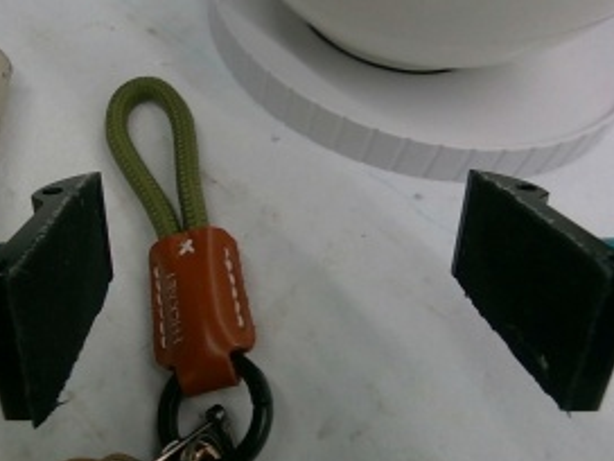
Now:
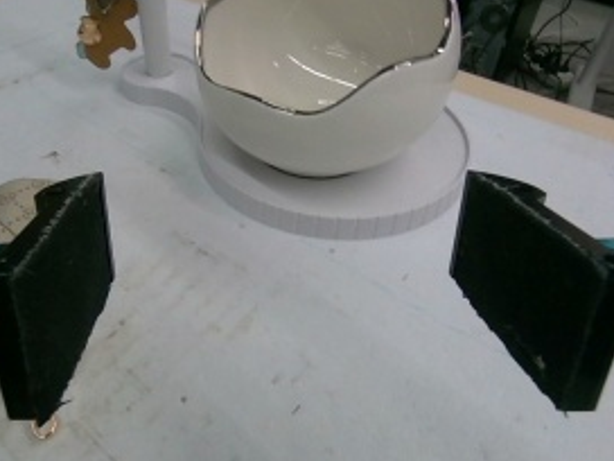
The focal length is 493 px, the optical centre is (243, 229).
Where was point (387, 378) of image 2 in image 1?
[512, 443]
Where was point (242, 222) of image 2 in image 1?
[275, 133]
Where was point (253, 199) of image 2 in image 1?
[299, 97]
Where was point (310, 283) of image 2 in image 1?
[384, 252]
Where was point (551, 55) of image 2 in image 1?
out of view
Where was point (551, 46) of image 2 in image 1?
out of view
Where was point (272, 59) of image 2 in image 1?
out of view
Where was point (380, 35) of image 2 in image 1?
out of view
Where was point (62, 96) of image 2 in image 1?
out of view
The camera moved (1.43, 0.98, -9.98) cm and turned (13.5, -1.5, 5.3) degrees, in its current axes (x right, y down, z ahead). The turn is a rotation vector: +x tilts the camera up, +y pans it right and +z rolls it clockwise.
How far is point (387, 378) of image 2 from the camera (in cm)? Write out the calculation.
Match in image 1: (512, 443)
Lens distortion: small
With the camera's turn undone = (512, 443) rotated by (-13.5, 1.5, -5.3) degrees = (597, 572)
Disparity in x = 597 - 387 = 210 px
Pixels from centre = 597 - 243 = 354 px
Depth = (focal length * move right - pixels from centre * move ahead) / disparity = (493 * 1.43 - 354 * (-9.98)) / 210 = (704.99 - (-3532.92)) / 210 = 4237.91 / 210 = 20.2 cm
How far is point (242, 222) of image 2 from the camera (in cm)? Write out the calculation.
Match in image 1: (275, 133)
Lens distortion: small
With the camera's turn undone = (275, 133) rotated by (-13.5, 1.5, -5.3) degrees = (284, 247)
Disparity in x = 284 - 242 = 42 px
Pixels from centre = 284 - 243 = 41 px
Depth = (focal length * move right - pixels from centre * move ahead) / disparity = (493 * 1.43 - 41 * (-9.98)) / 42 = (704.99 - (-409.18)) / 42 = 1114.17 / 42 = 26.5 cm
